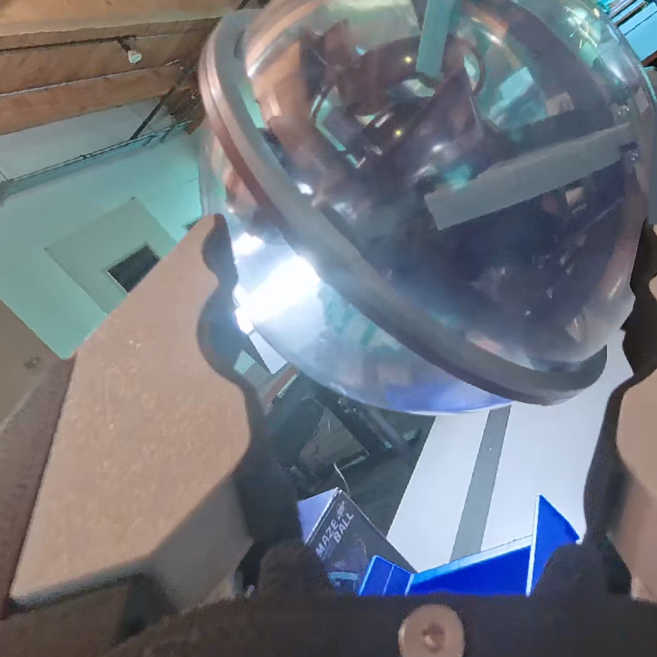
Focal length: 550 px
Compare the depth of the spot at pixel (533, 580) and the spot at pixel (356, 578). Which is farther?
the spot at pixel (356, 578)

Compare the depth of the spot at pixel (358, 482) and the spot at pixel (375, 650). Which is farther?
the spot at pixel (358, 482)

Compare the depth of the spot at pixel (376, 266) and the spot at pixel (395, 469). Which is farther?
the spot at pixel (395, 469)

Give an estimate of the distance between the spot at pixel (484, 631) and the spot at pixel (533, 580). Roughly is fine.
0.45m

